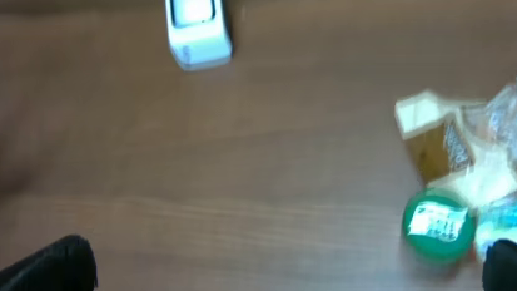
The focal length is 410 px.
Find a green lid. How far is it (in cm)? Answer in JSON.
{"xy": [438, 225], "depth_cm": 38.0}
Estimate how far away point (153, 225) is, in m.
0.538
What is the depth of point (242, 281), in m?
0.477
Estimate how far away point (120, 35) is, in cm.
74.5
